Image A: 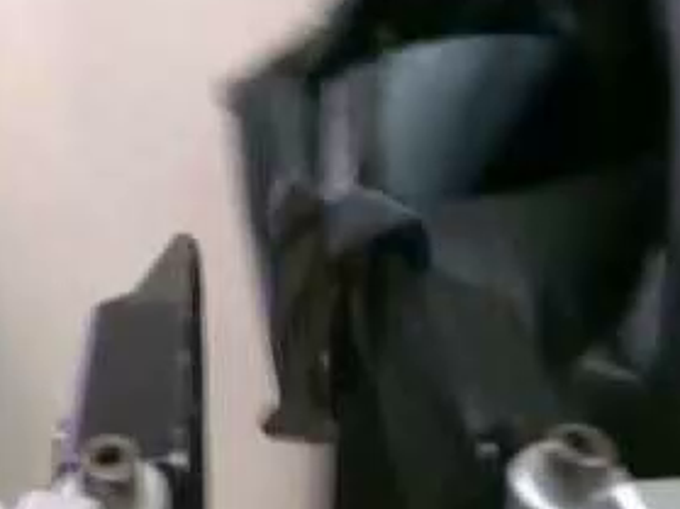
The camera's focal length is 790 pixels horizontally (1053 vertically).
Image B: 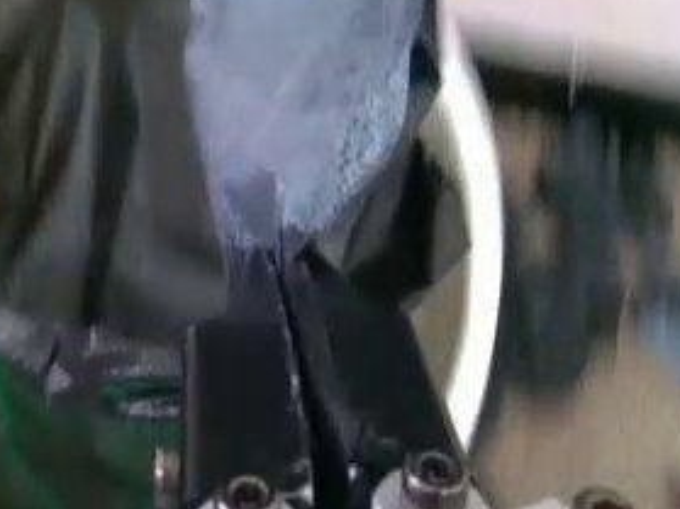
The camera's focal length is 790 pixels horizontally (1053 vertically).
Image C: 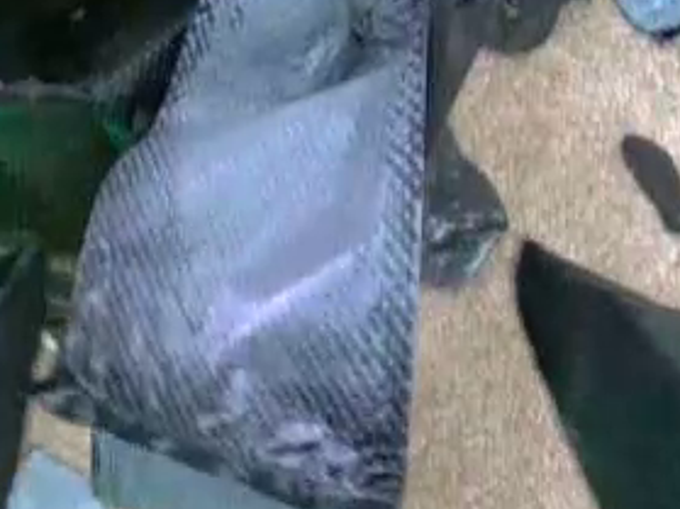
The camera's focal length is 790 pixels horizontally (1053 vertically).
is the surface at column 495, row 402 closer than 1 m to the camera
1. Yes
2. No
1
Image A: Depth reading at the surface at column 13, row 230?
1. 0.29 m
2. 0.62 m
2
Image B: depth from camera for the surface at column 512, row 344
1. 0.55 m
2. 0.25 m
1
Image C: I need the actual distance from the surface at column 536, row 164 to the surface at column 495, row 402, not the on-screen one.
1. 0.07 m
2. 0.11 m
2
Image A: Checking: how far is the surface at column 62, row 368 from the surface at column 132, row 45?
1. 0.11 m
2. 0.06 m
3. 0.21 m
3
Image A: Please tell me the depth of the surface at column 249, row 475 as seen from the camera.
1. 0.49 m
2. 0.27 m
1
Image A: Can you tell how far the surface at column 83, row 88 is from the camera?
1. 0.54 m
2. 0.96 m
1
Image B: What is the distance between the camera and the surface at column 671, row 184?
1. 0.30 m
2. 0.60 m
2
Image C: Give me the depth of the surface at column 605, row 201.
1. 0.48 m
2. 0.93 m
1
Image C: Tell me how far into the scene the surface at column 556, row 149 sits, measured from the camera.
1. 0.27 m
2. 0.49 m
2
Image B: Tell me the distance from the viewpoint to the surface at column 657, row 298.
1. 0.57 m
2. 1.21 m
1
